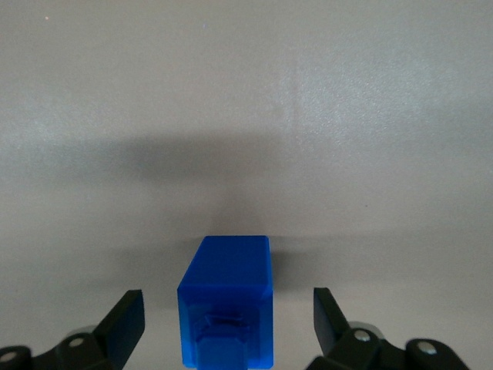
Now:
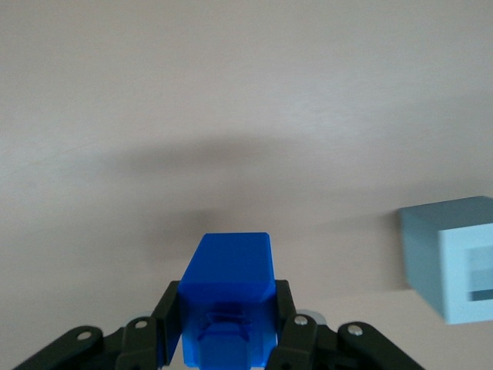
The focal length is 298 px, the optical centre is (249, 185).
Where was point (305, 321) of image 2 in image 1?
on the gripper
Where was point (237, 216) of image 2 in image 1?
[459, 165]
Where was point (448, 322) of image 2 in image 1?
out of view
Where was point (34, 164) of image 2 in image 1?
[101, 48]
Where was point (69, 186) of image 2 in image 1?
[163, 93]
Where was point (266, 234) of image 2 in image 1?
moved
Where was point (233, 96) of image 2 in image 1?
out of view
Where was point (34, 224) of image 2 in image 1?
[91, 162]
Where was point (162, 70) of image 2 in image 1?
out of view
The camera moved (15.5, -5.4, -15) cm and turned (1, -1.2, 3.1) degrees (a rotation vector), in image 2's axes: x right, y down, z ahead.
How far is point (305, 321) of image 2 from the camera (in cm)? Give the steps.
In image 1: it moves with the camera, so can't triangulate
Depth ≈ 10.4 cm
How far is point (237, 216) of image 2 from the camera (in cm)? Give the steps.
In image 1: (459, 165)
Lens distortion: small
Without the rotation = (459, 165) rotated by (-1, 1.2, -3.1) degrees = (467, 158)
Disparity in x = 467 − 237 = 230 px
Pixels from centre = 467 − 249 = 218 px
Depth = (focal length × move right − pixels from centre × move ahead) ÷ disparity = (298 × 15.5 − 218 × (-15)) ÷ 230 = (4619 − (-3270)) ÷ 230 = 7889 ÷ 230 = 34.3 cm
